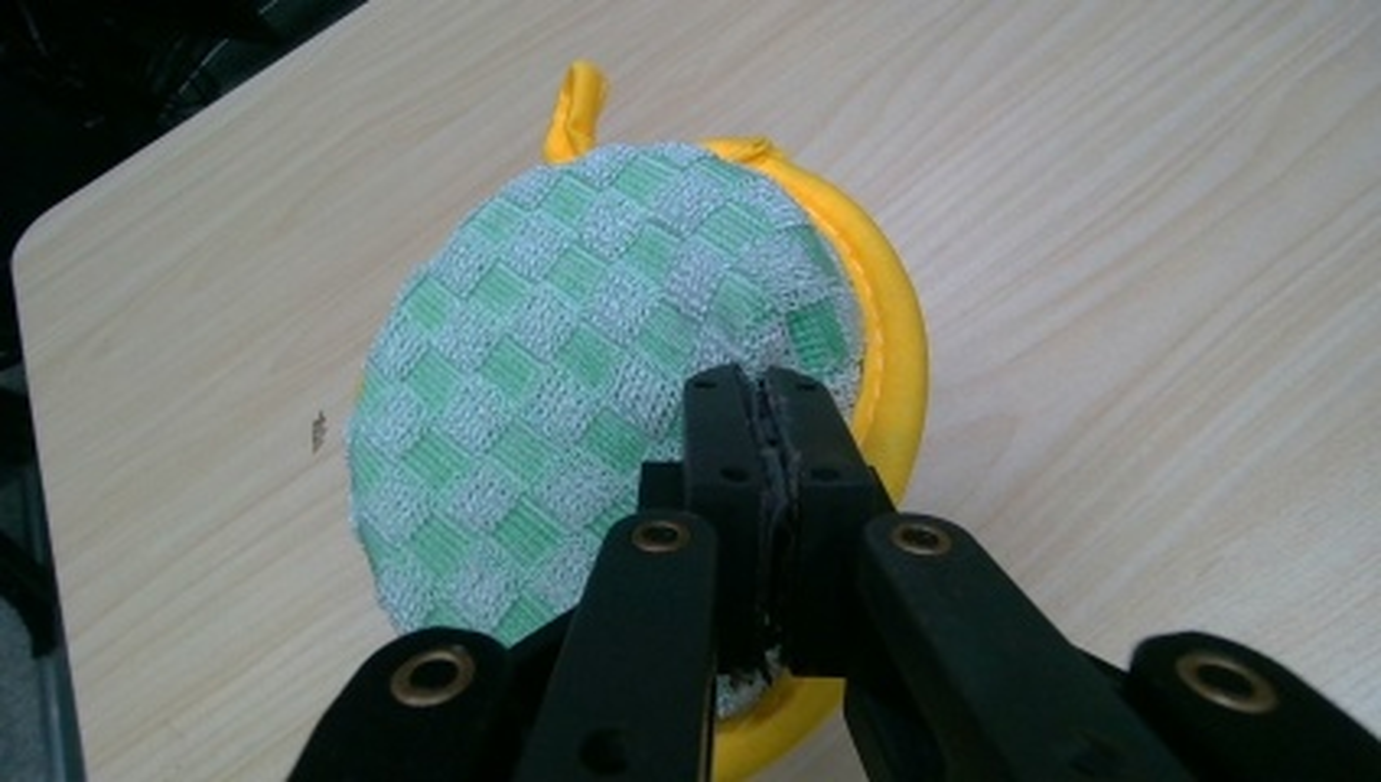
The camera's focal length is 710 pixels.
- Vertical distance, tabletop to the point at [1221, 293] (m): 0.000
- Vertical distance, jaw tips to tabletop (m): 0.100
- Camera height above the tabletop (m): 0.206
